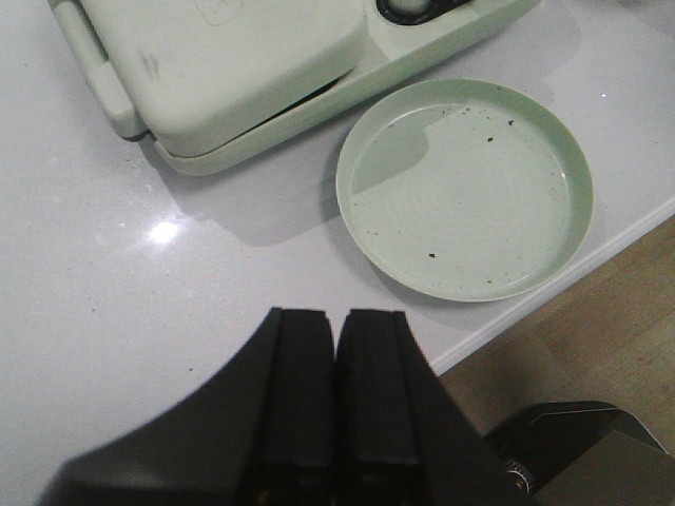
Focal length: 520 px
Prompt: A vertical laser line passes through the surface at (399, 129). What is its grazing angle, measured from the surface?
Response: 87°

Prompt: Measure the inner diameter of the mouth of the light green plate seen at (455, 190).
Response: 18 centimetres

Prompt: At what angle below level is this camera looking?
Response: 69°

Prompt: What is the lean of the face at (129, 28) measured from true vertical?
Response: 82°

